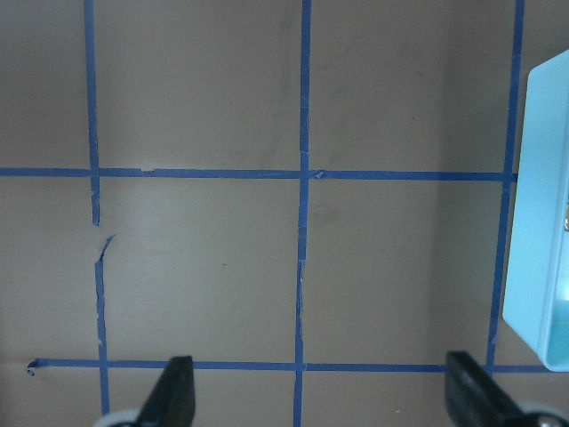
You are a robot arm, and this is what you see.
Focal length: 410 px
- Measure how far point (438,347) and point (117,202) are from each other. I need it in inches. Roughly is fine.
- Roughly 17 in.
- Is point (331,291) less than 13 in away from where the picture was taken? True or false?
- False.
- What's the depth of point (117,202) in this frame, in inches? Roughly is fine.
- Roughly 19 in.
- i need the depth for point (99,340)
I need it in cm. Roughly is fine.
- Roughly 51 cm.
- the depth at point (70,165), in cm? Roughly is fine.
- Roughly 48 cm.
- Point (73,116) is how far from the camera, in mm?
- Roughly 472 mm.
